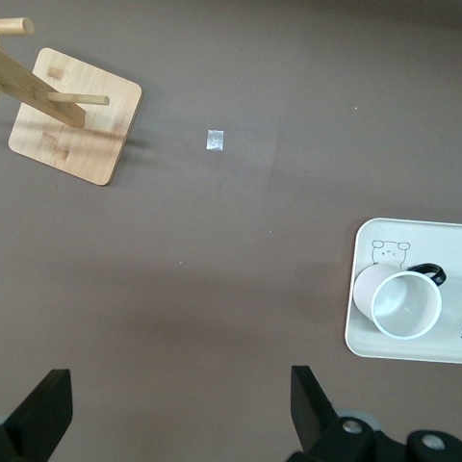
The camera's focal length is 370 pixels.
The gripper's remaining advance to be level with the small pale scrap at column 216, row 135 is 41.2 centimetres.
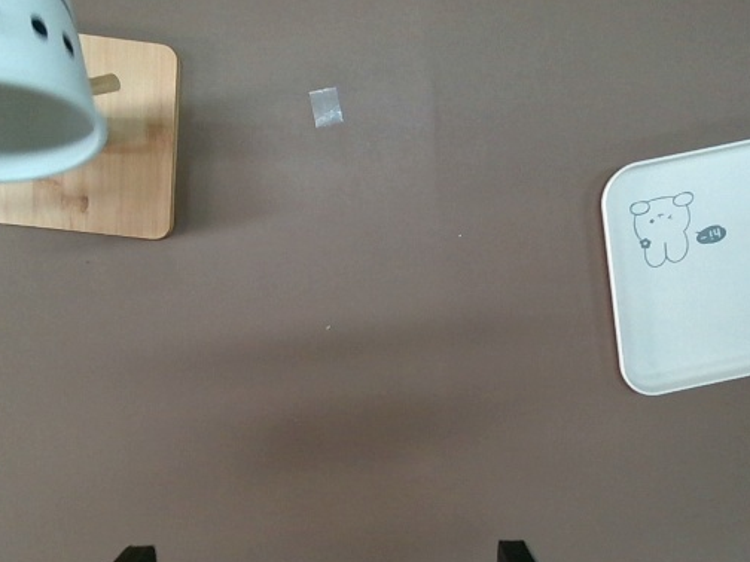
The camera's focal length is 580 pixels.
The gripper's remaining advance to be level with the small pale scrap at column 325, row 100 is 35.1 centimetres.
